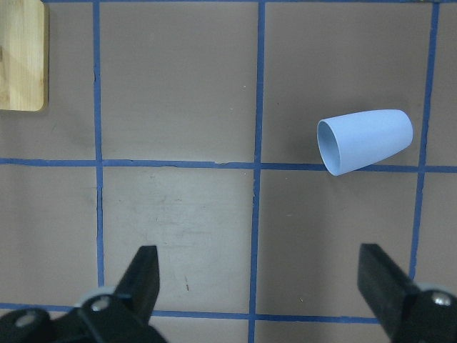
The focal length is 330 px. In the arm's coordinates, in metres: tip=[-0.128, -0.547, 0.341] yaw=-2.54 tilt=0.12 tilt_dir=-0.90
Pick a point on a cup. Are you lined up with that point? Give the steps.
Cup: at (354, 141)
Where the gripper would land: (249, 176)
Gap right in the image ≈ 0.129 m
Gap up in the image ≈ 0.051 m
Image right, in the arm's axes = (cos(yaw), sin(yaw)) = (cos(-2.54), sin(-2.54)) = (-0.824, -0.566)
Image up, in the arm's axes = (-sin(yaw), cos(yaw)) = (0.566, -0.824)
Move = gap right × image right + gap up × image up = 0.129 × (-0.824, -0.566) + 0.051 × (0.566, -0.824) = (-0.077, -0.115) m
Goal = tip + move = (-0.128, -0.547) + (-0.077, -0.115) = (-0.205, -0.662) m
Length of the move = √((-0.077)² + (-0.115)²) = 0.138 m
Lined up (within 0.02 m)? 0.138 ≥ 0.02, so no
